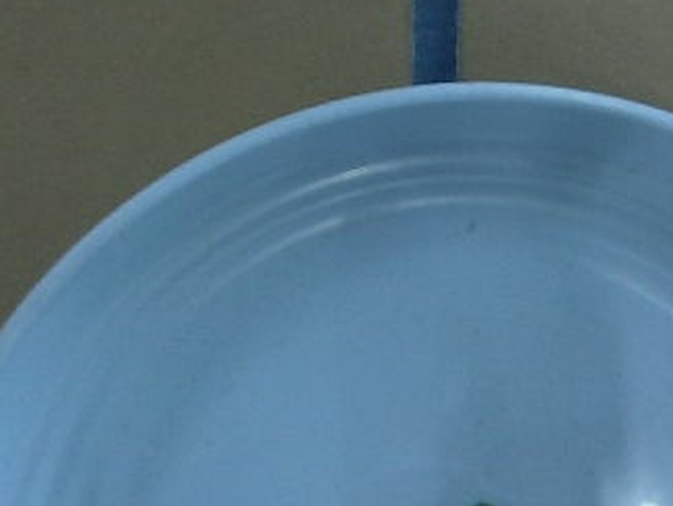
What's the straight distance from the plate at [133, 360] over to the surface at [506, 292]? In centimetres, please. Tell me briefly.
Around 7.1 centimeters, point to point.
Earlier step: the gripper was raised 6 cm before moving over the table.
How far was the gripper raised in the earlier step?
6 cm
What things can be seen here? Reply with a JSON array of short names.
["light blue round dish", "dark blue strip", "brownish-grey surface"]
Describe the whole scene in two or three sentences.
A round, light blue dish with a raised rim and ringed ridges fills most of the view, and it is cut off by the edges of the photo. It rests on a plain brownish-grey surface, with a dark blue strip running up from behind its rim. The dish looks mostly bare, apart from a small dark spot and a bit of something dark at the bottom edge of the photo.
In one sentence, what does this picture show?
It shows a close view of part of a shiny, pale blue round dish on a dull brownish surface with a blue strip.
